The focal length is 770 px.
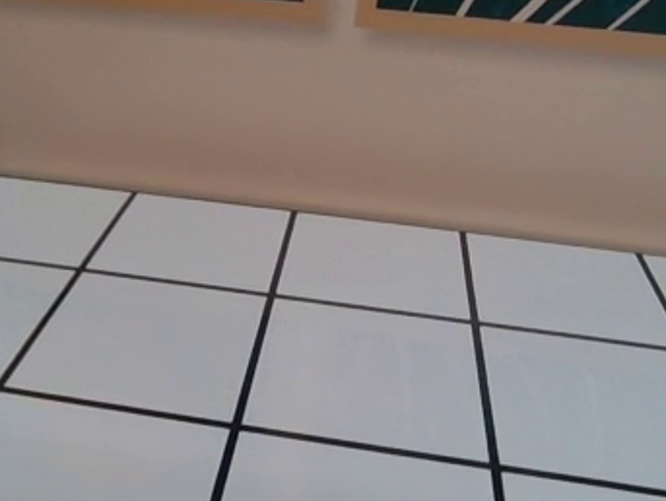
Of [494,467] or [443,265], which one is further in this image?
[443,265]

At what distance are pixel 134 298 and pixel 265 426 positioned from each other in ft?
0.364

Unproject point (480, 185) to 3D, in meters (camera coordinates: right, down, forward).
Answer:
(0.089, -0.039, 0.494)

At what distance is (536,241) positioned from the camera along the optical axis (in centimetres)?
50.8

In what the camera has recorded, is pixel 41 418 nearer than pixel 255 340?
Yes

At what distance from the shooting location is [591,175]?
0.487m

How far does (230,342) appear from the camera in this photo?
346 millimetres

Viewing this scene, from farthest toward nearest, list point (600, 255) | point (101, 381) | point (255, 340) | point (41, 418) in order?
1. point (600, 255)
2. point (255, 340)
3. point (101, 381)
4. point (41, 418)

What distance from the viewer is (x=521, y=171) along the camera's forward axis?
48.9 cm

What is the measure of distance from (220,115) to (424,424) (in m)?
0.257

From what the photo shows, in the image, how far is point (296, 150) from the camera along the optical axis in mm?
494

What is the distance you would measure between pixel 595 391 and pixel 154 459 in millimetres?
193

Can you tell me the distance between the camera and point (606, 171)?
0.484 metres

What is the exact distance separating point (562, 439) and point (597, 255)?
0.572 feet

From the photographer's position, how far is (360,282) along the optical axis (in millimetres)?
407

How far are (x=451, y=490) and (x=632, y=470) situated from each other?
0.074 m

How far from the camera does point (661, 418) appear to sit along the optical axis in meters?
0.333

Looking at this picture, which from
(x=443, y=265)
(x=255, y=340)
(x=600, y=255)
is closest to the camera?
(x=255, y=340)

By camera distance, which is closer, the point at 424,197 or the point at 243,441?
the point at 243,441

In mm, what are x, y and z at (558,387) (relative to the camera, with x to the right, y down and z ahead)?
(97, 60, 344)

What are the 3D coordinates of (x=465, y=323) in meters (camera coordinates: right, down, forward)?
(0.063, 0.036, 0.383)

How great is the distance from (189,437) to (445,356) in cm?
12.8

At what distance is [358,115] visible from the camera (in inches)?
18.96
